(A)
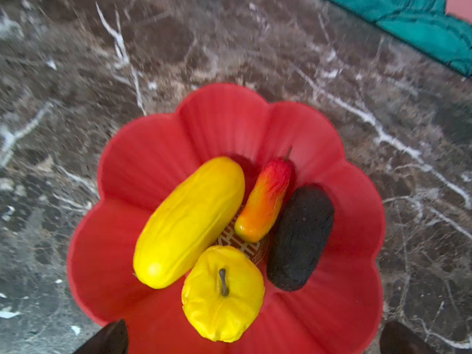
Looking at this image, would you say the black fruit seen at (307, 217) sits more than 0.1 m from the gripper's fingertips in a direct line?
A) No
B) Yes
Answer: B
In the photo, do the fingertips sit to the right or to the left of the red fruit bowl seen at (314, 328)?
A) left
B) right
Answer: A
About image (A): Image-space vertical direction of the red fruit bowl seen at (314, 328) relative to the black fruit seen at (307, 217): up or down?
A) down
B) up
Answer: A
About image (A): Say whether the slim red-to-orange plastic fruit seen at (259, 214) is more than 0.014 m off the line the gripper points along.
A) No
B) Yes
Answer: B
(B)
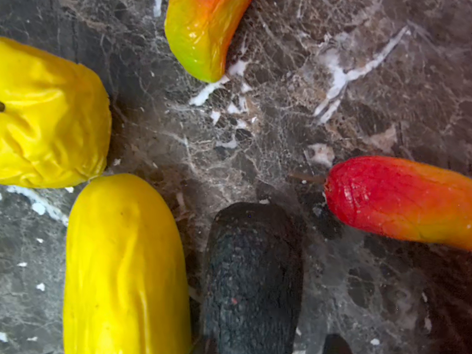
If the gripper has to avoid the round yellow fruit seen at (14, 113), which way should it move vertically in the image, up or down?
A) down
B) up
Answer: A
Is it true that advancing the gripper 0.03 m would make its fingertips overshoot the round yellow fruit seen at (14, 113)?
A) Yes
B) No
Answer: B
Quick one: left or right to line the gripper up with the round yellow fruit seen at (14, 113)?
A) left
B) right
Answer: A
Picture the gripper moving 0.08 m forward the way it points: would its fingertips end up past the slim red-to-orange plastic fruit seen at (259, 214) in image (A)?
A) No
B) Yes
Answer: A
